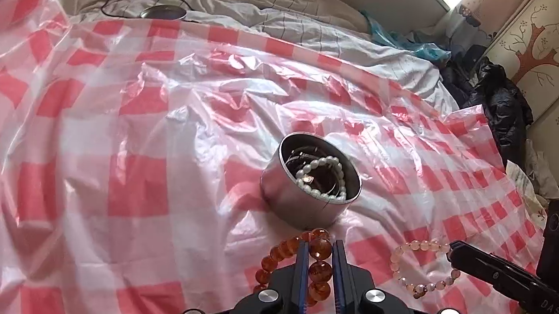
I'd like to know the width of the round metal tin. A rough figure will do.
Approximately 9 cm
closest to cam between the white quilt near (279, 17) and the round metal tin?
The round metal tin
At what distance from the camera does the pink checked plastic sheet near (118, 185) appear? A rough figure will do.
Approximately 15 cm
